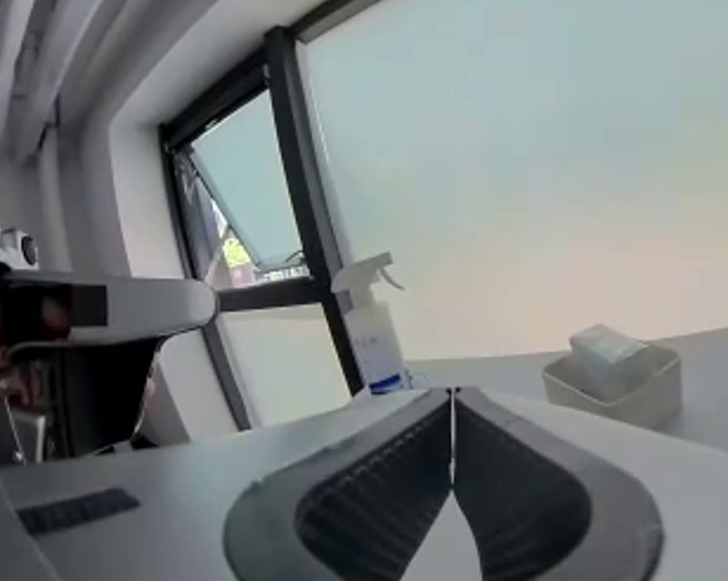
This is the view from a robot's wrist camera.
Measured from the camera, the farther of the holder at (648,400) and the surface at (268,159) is the surface at (268,159).
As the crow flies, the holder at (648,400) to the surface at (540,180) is 63.8cm.
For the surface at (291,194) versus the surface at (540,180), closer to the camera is the surface at (540,180).
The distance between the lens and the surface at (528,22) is 66.6cm.
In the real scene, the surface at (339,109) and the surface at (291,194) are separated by 31.7cm, point to point.
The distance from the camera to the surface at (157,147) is 163.3cm.
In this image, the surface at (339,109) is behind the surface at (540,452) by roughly 100.8cm.
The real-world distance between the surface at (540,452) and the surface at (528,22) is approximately 98.1cm.
